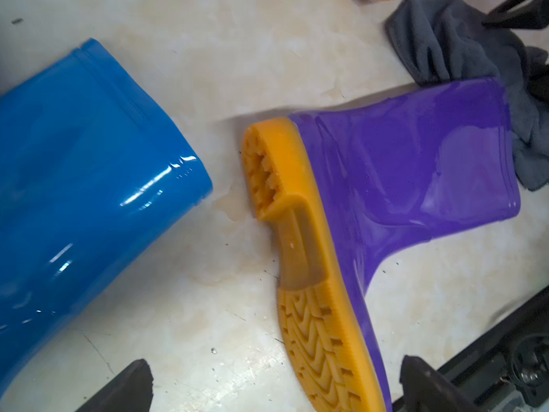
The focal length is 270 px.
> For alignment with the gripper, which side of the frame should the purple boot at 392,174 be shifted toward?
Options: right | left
left
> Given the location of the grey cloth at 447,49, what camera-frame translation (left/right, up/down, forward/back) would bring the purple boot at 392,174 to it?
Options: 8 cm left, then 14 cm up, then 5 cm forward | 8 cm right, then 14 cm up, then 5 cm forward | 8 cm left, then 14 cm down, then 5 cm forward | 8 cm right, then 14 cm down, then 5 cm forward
8 cm right, then 14 cm up, then 5 cm forward
